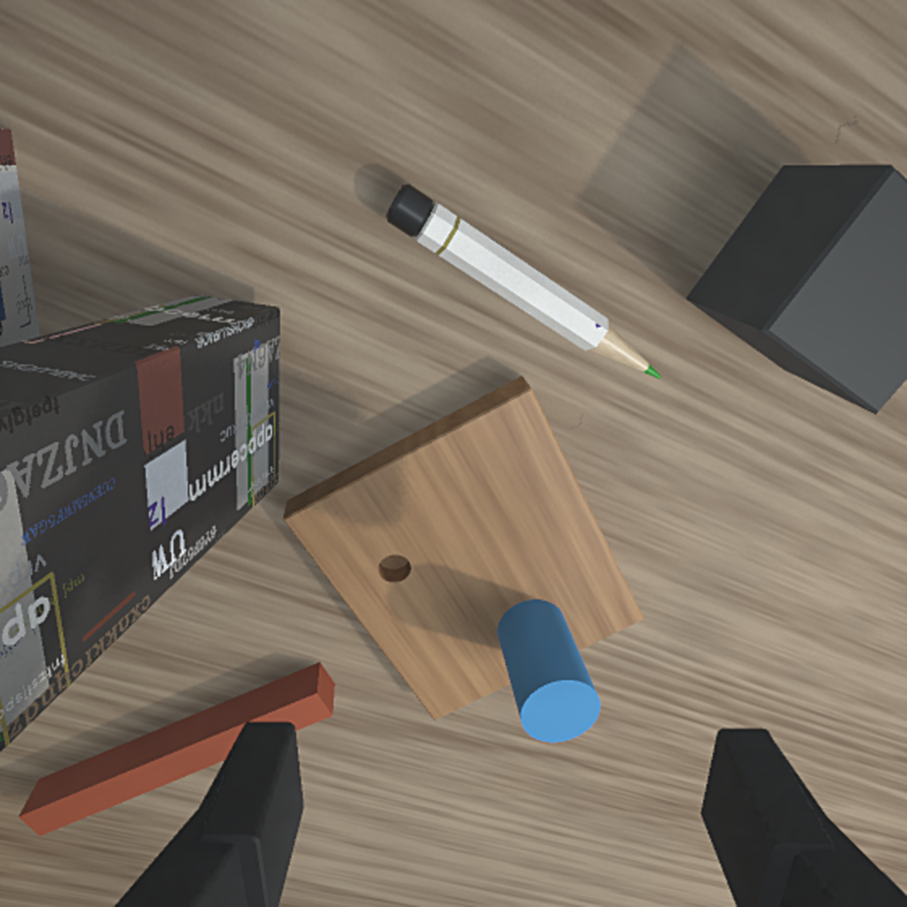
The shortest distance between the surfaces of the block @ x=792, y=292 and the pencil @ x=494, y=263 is 0.7 inches.
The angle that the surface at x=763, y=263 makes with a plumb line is 0 deg.
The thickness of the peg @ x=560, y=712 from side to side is 0.9 inches.
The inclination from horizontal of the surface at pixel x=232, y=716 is 90 deg.
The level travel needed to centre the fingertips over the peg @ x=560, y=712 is 1.1 inches.
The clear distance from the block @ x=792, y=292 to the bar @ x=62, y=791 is 6.3 inches.
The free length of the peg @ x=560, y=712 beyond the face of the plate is 1.4 inches.
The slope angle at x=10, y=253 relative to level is 90 deg.
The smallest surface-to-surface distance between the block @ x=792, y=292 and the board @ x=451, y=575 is 1.9 inches.
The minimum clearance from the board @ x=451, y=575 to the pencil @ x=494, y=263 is 0.6 inches.
